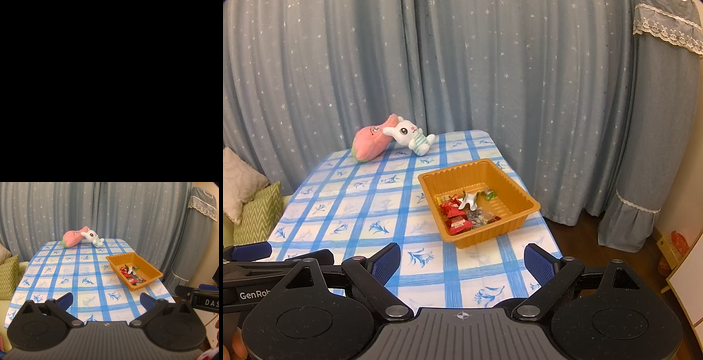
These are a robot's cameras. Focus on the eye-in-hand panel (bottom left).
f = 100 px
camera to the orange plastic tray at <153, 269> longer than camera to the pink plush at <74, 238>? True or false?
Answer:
false
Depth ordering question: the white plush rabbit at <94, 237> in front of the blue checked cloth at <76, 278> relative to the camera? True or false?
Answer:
false
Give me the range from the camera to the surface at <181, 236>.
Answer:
1160 mm
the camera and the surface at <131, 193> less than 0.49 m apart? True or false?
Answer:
false
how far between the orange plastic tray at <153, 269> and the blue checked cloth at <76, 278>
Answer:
415 mm
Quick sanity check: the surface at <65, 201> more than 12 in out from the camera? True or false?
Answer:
true
